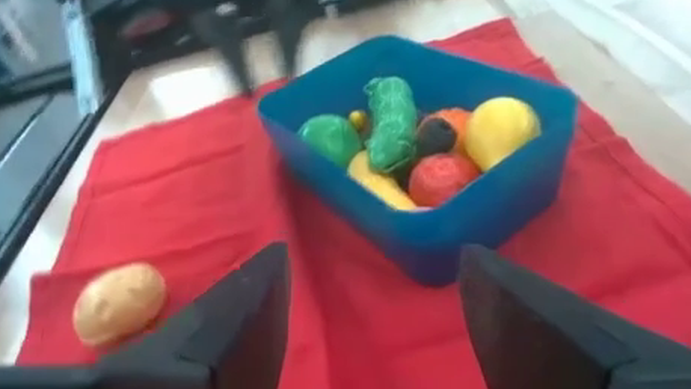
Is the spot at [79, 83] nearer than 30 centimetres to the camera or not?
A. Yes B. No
B.
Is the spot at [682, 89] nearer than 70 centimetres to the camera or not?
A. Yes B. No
A.
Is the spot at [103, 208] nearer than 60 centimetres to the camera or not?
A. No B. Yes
B.
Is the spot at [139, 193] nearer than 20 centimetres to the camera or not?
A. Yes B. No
B.
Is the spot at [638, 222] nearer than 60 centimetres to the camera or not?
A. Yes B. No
A.
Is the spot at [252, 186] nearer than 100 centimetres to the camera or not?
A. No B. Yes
B.
